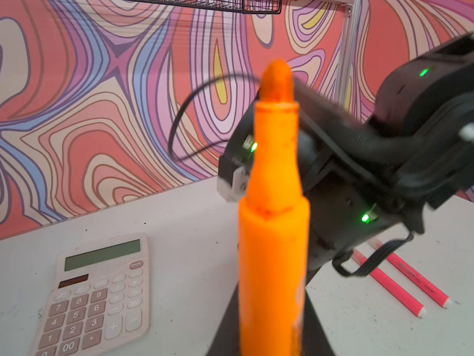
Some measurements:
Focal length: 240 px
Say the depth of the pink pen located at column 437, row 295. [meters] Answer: About 0.337 m
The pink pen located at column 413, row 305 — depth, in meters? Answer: About 0.323 m
